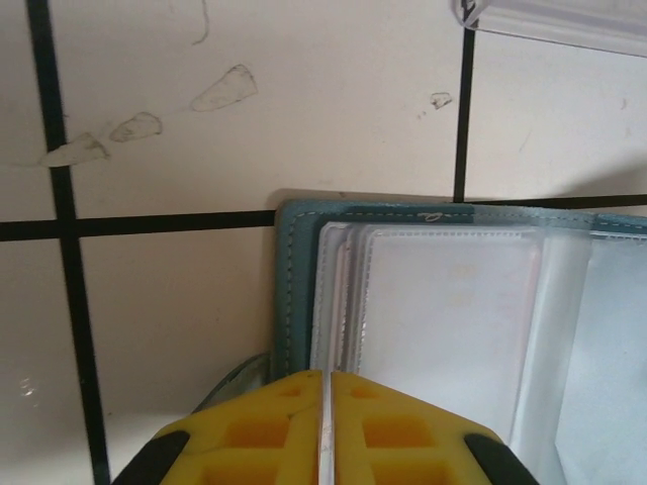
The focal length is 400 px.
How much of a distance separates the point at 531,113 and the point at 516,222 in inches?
1.31

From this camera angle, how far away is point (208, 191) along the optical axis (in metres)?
0.092

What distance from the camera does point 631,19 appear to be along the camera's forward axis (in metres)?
0.124

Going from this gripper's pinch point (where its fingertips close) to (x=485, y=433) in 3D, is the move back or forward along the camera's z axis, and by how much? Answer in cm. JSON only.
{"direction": "back", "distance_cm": 3.0}

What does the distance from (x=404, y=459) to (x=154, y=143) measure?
0.077 m

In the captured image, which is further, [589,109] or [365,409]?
[589,109]

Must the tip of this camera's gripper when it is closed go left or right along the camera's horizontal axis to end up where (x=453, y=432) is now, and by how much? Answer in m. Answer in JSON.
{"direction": "right", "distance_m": 0.020}

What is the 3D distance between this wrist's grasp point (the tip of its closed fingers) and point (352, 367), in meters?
0.013

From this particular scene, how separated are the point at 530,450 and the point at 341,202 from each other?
0.362ft

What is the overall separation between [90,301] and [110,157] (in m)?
0.032

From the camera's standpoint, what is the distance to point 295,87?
3.72 inches

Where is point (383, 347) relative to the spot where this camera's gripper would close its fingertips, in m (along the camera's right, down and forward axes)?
(0.015, -0.006, 0.015)

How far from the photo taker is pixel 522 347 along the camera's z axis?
126mm

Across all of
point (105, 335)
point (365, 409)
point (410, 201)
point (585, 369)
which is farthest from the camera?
point (585, 369)

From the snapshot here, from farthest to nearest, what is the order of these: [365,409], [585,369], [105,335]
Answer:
[585,369], [105,335], [365,409]

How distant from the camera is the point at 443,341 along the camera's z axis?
115 mm

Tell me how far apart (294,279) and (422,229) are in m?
0.036

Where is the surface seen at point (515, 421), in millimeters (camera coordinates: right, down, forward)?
(64, 59, 132)

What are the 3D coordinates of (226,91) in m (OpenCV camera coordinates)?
(-0.021, -0.034, 0.089)

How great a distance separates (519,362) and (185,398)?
10.1 centimetres

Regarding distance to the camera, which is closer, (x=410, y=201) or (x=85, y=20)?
(x=85, y=20)

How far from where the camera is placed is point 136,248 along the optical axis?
0.294 feet

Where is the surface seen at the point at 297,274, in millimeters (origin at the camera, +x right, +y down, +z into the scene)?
(-6, 7, 101)

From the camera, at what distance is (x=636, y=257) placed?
13.2 centimetres

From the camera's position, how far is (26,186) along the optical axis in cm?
8.0

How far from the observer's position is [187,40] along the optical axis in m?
0.085

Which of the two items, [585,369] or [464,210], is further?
[585,369]
